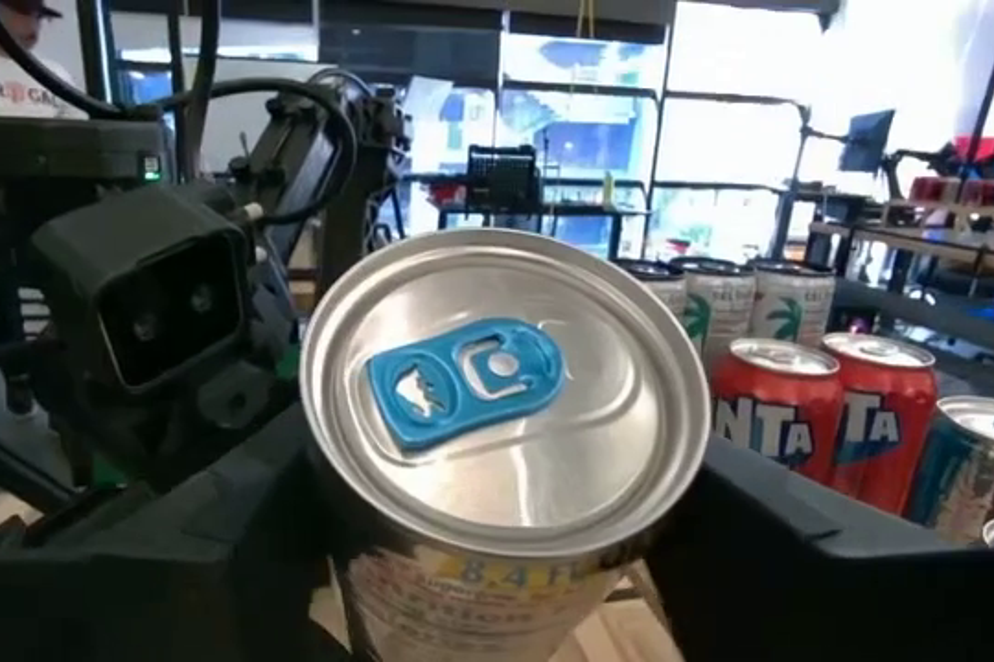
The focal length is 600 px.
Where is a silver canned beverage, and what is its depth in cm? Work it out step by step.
Location: (507, 396)
Endpoints: (320, 481), (708, 402)
Size in pixels = sqrt((708 - 320)^2 + (481 - 402)^2) = 396 px
Actual size ≈ 5.5 cm
Distance from the camera = focal length * actual size / size in pixels = 600 * 5.5 / 396 = 8.3 cm
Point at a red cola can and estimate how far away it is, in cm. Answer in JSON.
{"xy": [774, 385], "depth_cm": 30.6}
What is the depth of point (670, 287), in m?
0.354
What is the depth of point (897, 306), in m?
2.817
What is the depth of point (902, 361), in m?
0.325
